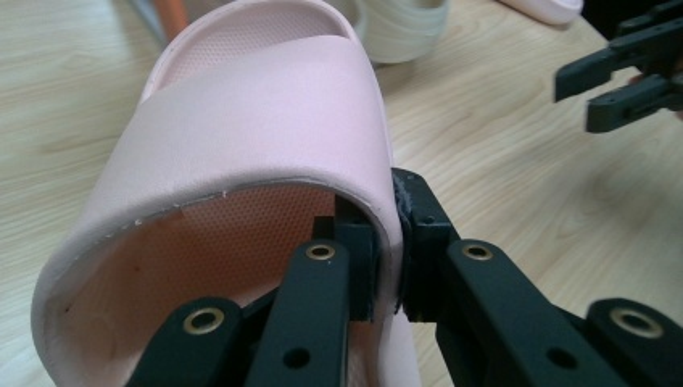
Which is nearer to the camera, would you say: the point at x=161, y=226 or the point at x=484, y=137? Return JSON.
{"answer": "point at x=161, y=226"}

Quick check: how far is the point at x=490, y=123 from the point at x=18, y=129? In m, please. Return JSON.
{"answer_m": 0.347}

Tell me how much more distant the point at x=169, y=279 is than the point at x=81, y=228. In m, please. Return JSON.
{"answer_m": 0.052}

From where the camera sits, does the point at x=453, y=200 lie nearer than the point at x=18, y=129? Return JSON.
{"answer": false}

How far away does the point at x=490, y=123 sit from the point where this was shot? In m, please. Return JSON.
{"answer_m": 0.325}

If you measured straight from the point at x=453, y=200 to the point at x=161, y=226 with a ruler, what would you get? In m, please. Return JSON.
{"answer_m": 0.207}

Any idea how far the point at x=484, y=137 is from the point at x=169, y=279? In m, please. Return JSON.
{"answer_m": 0.278}

